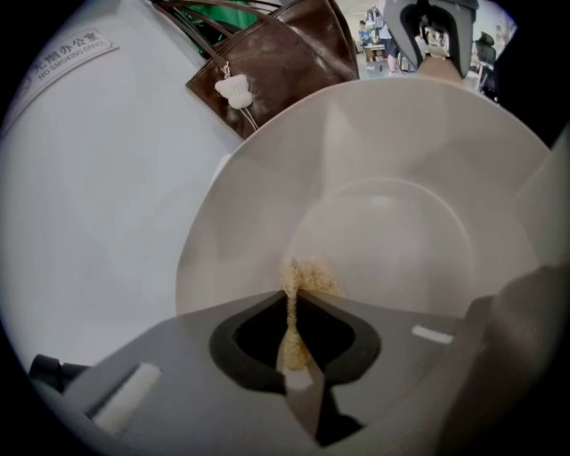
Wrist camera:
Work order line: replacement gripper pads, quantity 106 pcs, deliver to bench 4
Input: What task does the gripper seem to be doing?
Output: Handling a tan, crumbly-looking material over a container
Input: If I'm looking through this camera, how far away is the point at (x=318, y=299)?
Output: Around 3.5 in
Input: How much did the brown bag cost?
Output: Can't tell from the photo
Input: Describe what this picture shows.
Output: A fisheye view shows a gripper over a large pale round container with some tan, crumbly-looking material, on a light surface with a brown bag behind it.
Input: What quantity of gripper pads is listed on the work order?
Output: 106 pcs
Input: Could you tell me how far apart the cream pan seen at (x=400, y=231) and the spot seen at (x=306, y=277) really are?
Output: Around 4.1 in
